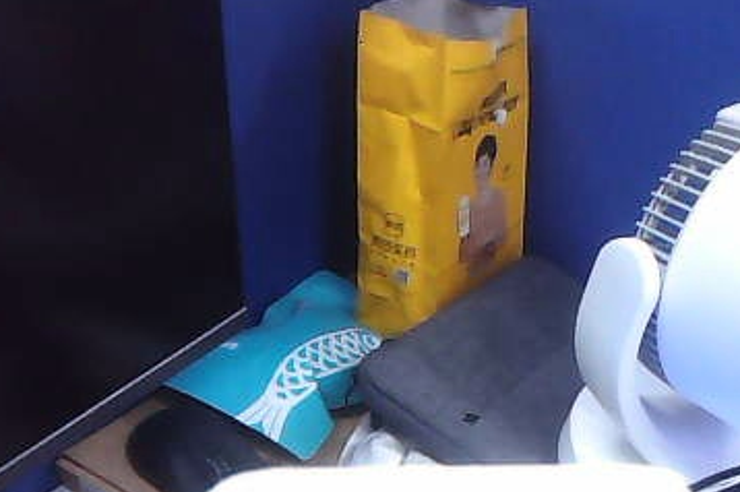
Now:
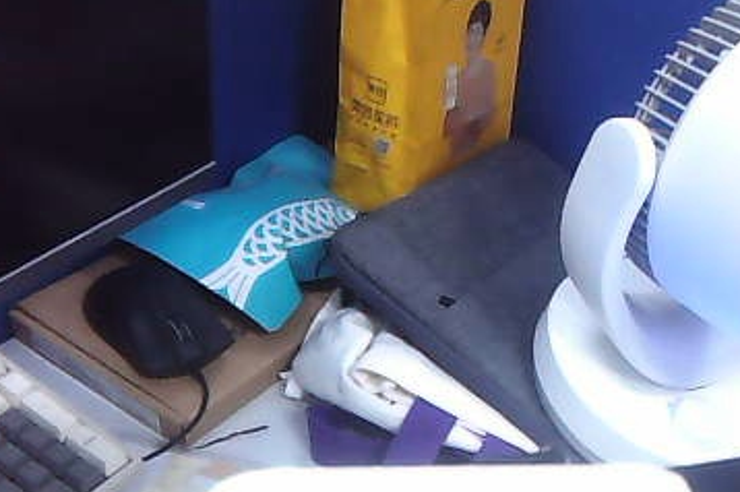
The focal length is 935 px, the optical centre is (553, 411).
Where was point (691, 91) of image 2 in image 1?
[687, 210]
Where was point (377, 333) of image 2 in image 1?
[406, 454]
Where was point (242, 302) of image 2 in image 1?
[277, 434]
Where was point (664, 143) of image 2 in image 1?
[666, 258]
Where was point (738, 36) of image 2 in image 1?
[727, 155]
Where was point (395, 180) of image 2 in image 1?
[417, 306]
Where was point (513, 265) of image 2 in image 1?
[534, 378]
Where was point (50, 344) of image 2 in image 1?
[98, 490]
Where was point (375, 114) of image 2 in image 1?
[393, 247]
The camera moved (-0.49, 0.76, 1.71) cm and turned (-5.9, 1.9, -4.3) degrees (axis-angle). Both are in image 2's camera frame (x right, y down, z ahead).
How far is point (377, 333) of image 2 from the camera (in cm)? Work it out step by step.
Same point in image 1: (406, 454)
Lens distortion: small
With the camera's turn undone = (406, 454) rotated by (5.9, -1.9, 4.3) degrees = (375, 345)
Disparity in y = 345 − 333 = 12 px
Pixels from centre = 345 − 411 = -66 px
Depth = (focal length × move down − pixels from centre × move ahead) ÷ disparity = (935 × 0.76 − (-66) × 1.71) ÷ 12 = (710.6 − (-112.86)) ÷ 12 = 823.46 ÷ 12 = 68.6 cm
